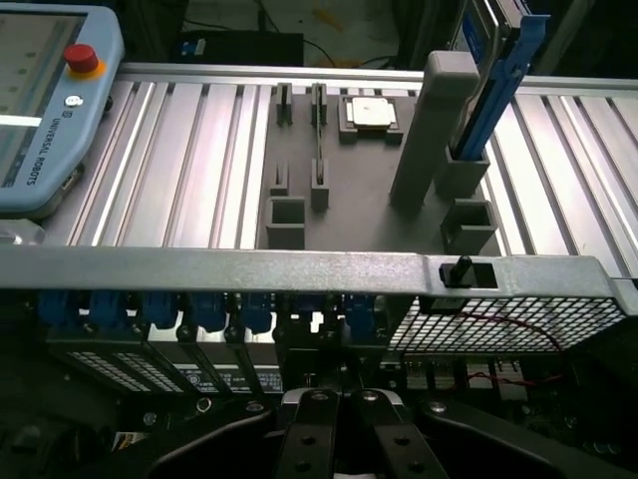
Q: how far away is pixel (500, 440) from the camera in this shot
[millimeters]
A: 85 millimeters
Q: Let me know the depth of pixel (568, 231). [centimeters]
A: 36.0 centimeters
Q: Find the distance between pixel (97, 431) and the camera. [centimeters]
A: 21.5 centimeters
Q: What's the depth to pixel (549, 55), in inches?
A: 56.5 inches
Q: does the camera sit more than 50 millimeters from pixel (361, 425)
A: yes
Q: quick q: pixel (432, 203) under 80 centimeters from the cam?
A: yes
